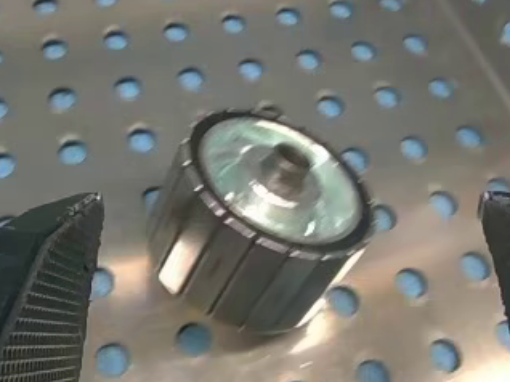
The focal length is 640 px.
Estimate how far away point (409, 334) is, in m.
0.16
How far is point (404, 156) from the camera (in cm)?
18.5
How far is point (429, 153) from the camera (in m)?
0.19
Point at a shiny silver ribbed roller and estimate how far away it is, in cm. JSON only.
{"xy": [260, 223], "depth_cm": 13.0}
